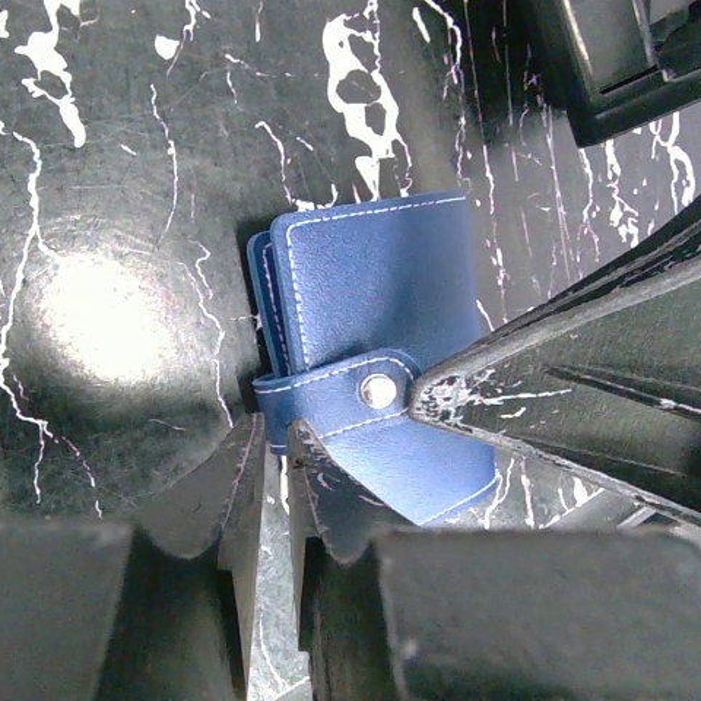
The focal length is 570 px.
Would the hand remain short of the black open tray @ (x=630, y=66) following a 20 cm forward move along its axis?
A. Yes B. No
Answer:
B
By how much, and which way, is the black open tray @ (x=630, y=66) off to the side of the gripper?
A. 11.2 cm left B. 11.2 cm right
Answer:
B
